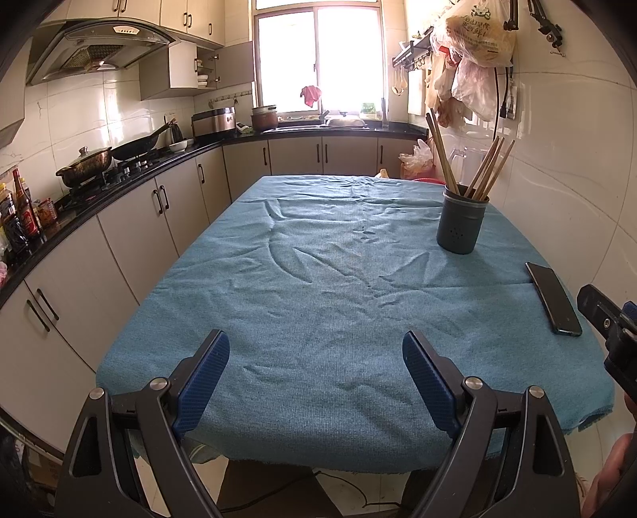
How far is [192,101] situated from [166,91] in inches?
27.24

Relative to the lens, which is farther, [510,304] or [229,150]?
[229,150]

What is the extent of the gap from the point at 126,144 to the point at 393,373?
149.4cm

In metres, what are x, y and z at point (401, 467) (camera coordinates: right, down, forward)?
(0.066, 0.157, 0.133)

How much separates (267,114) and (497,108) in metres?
1.669

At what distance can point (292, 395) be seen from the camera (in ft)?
0.614

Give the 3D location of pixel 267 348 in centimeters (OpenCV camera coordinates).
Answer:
(-4.8, 8.2, 23.1)

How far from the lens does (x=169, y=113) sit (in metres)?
1.480

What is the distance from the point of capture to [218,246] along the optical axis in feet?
1.288

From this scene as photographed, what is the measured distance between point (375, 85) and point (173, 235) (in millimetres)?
1935

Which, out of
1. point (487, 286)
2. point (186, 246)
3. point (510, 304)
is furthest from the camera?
point (186, 246)

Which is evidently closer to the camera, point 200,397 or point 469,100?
point 200,397

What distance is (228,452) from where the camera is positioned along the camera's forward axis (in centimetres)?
15.0

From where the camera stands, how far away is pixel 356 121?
1.517 meters

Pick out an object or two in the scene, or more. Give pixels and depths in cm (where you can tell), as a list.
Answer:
- lidded pot (85, 161)
- wok (137, 146): 94.9 cm
- glossy black counter (119, 187): 72.9 cm

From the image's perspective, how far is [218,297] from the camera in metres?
0.292

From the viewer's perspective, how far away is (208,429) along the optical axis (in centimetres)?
15.7

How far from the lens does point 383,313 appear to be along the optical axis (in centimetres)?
26.7
